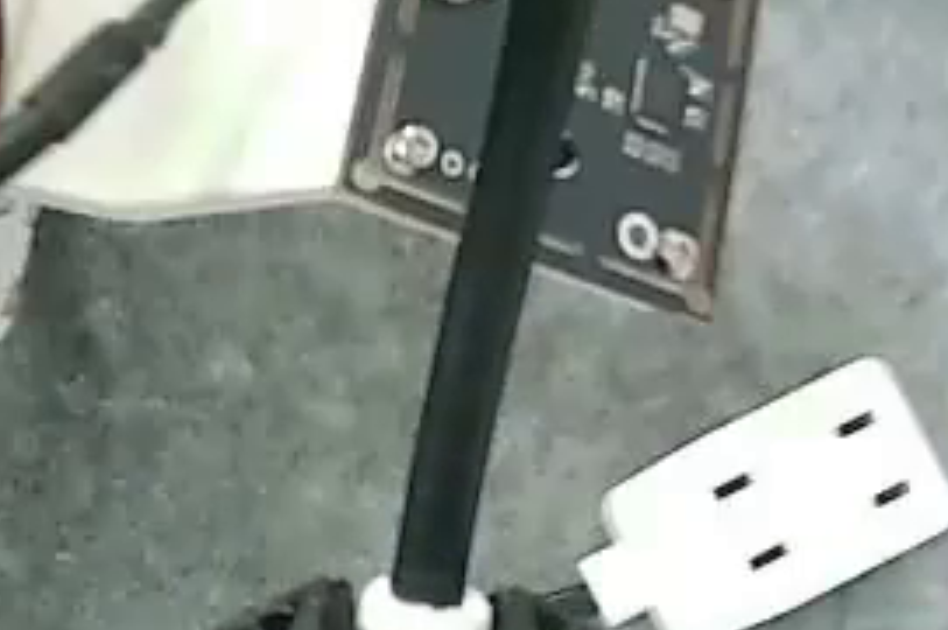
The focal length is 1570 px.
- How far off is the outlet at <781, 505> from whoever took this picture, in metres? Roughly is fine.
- Approximately 0.25 metres.
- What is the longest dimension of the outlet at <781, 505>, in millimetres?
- Approximately 59 millimetres.
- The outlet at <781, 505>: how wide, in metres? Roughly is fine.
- Approximately 0.03 metres.
